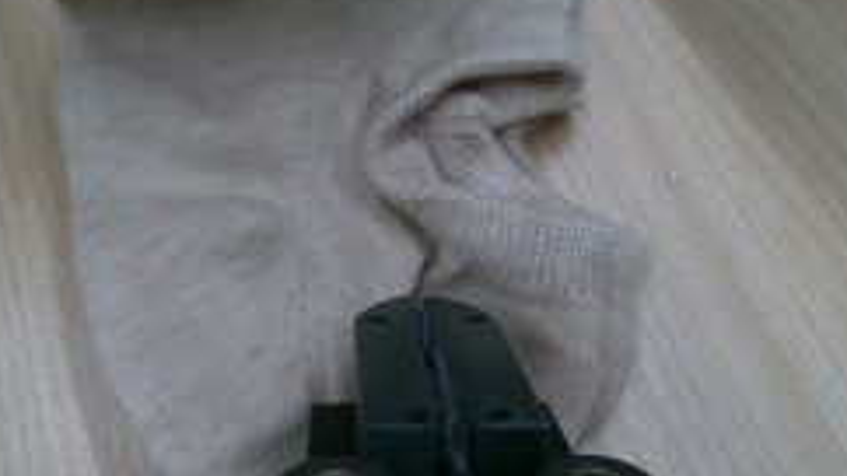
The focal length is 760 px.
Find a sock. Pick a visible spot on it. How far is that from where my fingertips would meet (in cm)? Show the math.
Where the fingertips would meet: pixel (412, 355), depth ≈ 11.2 cm
Sock: pixel (243, 208), depth ≈ 11.5 cm
Ahead = object depth - fingertip depth = 11.5 - 11.2 = 0.3 cm
Right of the fingertips ≈ -2.5 cm
Down from the fingertips ≈ -2.2 cm
Distance = √(ahead² + right² + down²) = √(0.3² + (-2.5)² + (-2.2)²) = 3.3 cm
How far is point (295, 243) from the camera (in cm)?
11.2
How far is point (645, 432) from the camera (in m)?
0.112
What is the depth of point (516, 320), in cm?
10.4
